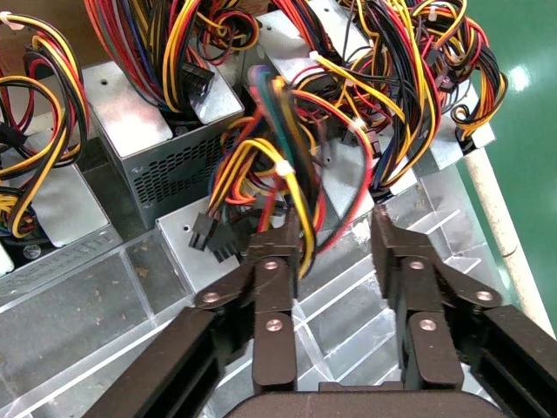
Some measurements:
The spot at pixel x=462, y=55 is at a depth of 0.254 m.
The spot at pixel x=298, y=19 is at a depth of 0.258 m.
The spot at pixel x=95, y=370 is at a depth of 0.321 m.
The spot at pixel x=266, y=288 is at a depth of 0.106 m.
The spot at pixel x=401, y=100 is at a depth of 0.239 m.
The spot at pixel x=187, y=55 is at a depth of 0.237 m.
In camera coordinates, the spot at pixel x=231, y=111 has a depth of 0.241 m.
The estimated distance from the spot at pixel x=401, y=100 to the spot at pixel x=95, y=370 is 0.316 m.
